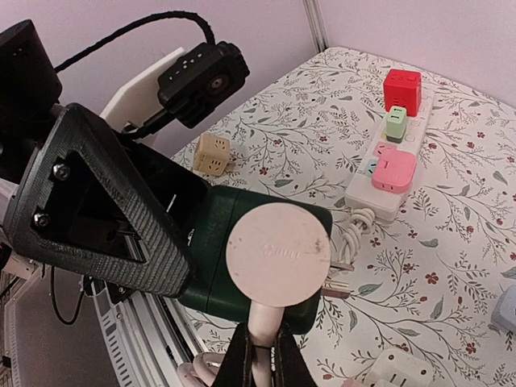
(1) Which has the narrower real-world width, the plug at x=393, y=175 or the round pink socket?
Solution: the round pink socket
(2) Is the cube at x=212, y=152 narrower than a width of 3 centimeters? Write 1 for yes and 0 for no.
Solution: 0
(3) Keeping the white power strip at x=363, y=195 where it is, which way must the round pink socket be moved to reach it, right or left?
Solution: right
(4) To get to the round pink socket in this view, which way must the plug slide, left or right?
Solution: left
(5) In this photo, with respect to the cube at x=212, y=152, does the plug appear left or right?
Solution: right
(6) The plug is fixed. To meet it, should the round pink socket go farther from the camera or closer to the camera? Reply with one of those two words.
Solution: farther
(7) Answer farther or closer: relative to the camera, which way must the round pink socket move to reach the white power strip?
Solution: farther
